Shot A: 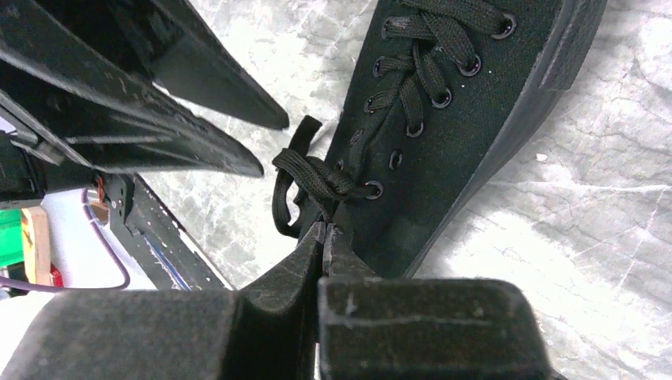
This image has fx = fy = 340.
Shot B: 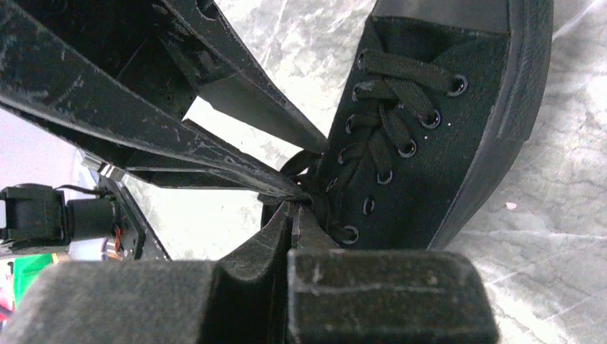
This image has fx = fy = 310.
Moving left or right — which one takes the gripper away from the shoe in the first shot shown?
left
